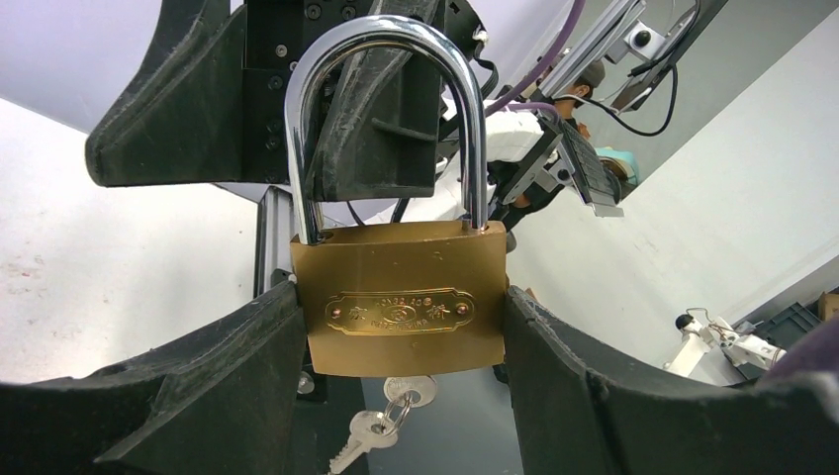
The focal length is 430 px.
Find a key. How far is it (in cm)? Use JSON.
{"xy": [418, 385], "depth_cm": 14.7}
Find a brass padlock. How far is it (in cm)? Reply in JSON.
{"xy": [403, 281], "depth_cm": 12.9}
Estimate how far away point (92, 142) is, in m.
0.112
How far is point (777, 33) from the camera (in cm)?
221.2
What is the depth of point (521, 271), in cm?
286.5
